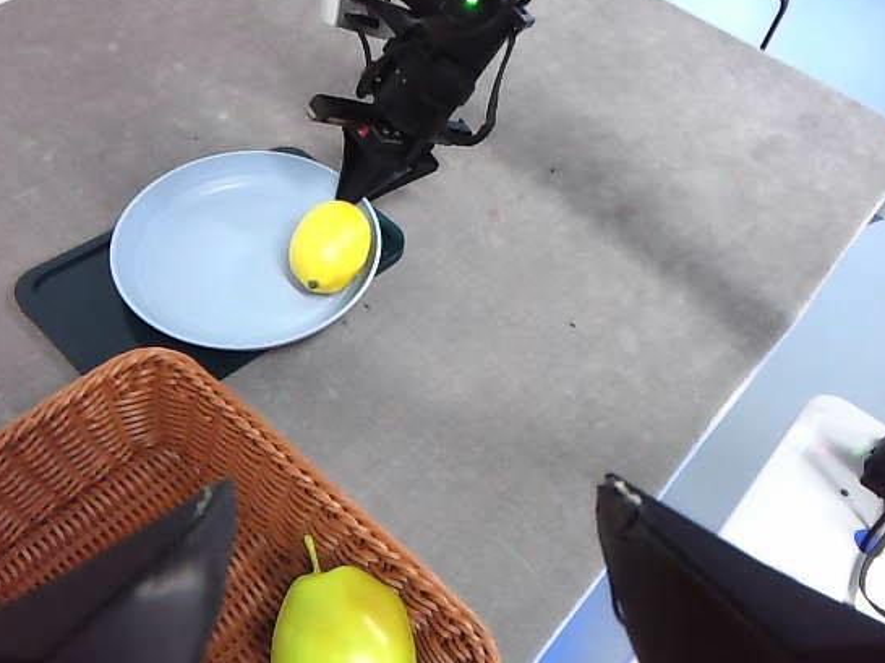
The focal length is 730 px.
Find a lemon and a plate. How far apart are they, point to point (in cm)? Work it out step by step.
Lemon: at (329, 245), depth ≈ 54.5 cm
Plate: at (205, 255), depth ≈ 58.8 cm
Difference across the image ≈ 10.5 cm
Depth difference = 58.8 - 54.5 = 4.3 cm
Total distance = √(difference across the image² + depth difference²) = √(10.5² + 4.3²) = 11.3 cm
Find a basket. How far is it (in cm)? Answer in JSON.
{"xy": [67, 482], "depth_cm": 44.5}
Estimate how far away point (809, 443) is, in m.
0.55
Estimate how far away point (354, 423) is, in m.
0.52
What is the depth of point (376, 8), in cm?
50.8
